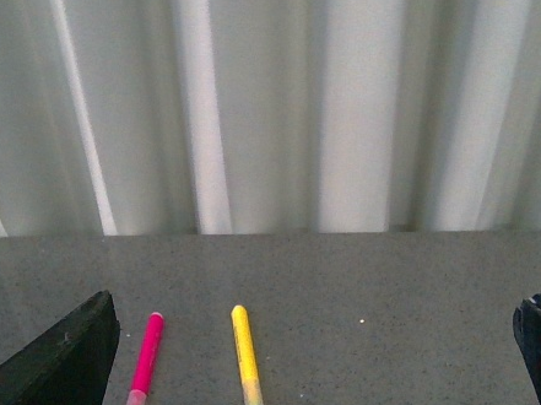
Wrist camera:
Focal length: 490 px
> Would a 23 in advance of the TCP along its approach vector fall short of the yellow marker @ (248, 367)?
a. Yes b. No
b.
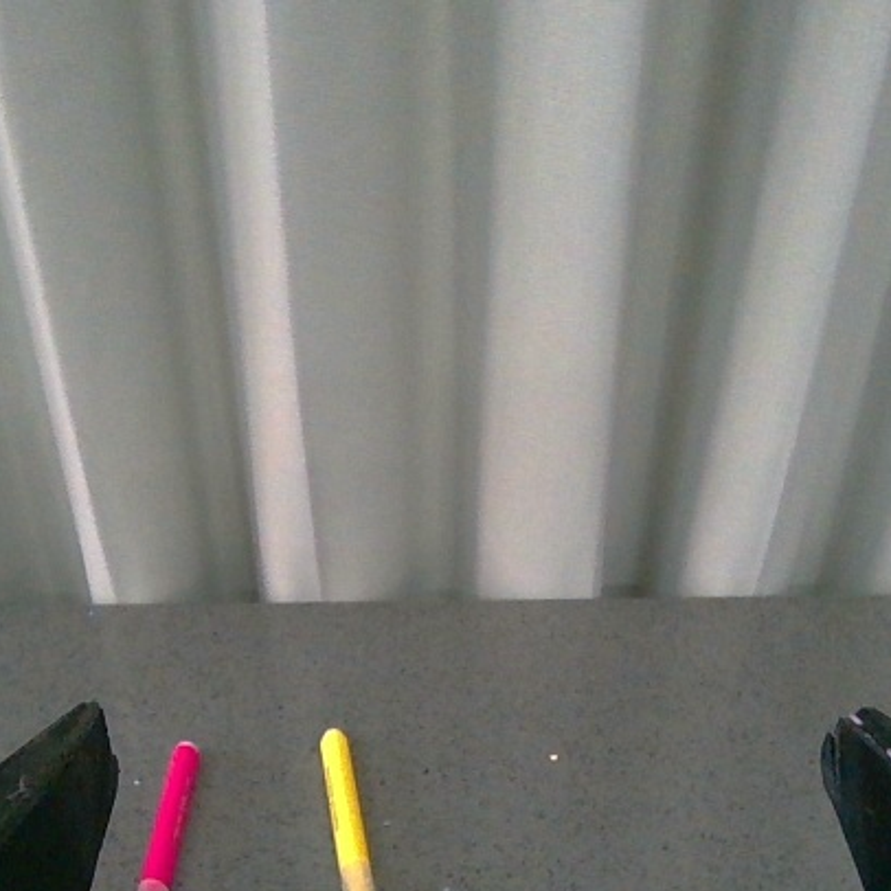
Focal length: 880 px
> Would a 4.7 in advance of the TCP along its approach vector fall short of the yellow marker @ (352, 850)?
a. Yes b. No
a.
